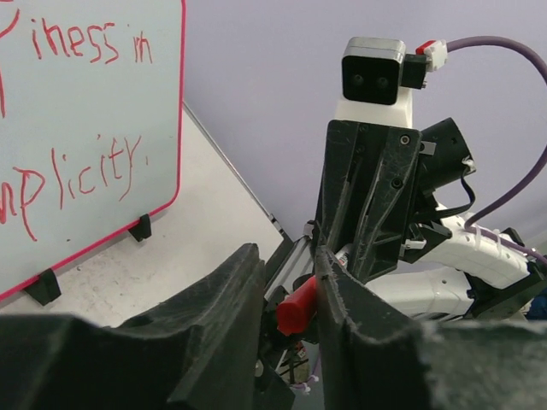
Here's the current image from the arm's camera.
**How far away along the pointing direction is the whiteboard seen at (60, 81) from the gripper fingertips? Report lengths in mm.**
201 mm

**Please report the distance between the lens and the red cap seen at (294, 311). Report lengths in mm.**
128 mm

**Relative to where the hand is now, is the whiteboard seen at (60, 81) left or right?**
left

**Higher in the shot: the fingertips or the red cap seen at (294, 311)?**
the fingertips

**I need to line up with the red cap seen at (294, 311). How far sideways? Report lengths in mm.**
right 4 mm

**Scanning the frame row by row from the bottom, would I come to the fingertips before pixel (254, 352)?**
no

